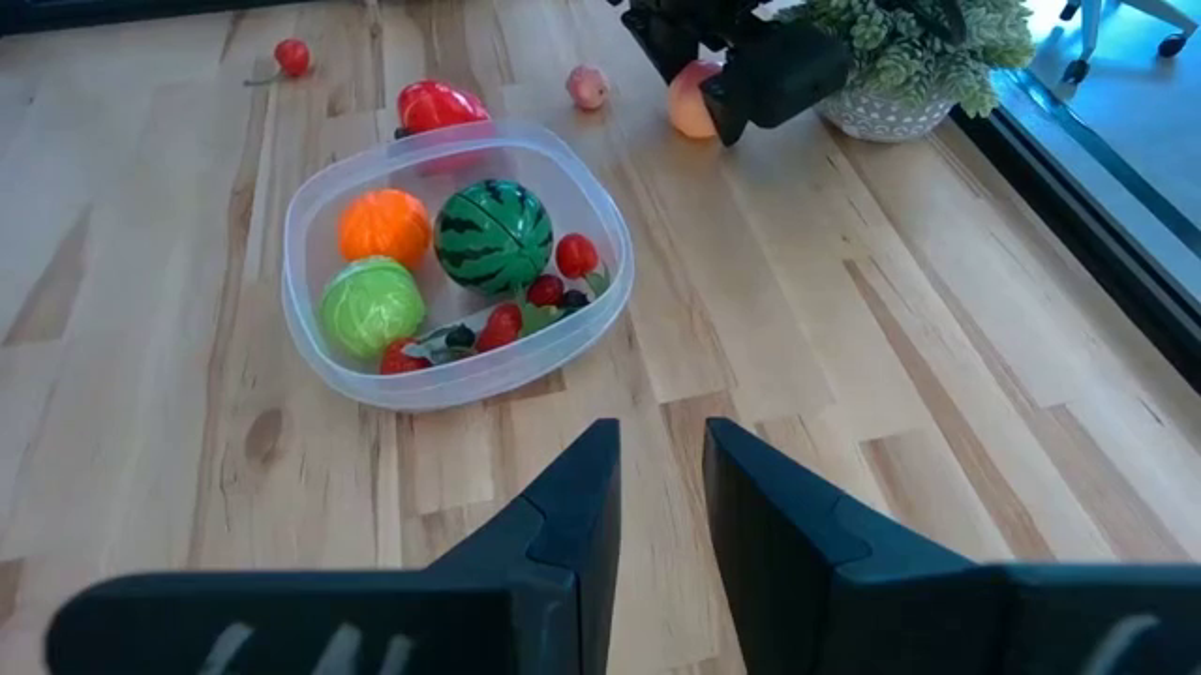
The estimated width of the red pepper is 50 mm.
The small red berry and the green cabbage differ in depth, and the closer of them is the green cabbage.
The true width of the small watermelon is 58 mm.
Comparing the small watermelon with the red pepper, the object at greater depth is the red pepper.
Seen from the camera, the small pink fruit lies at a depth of 443 mm.
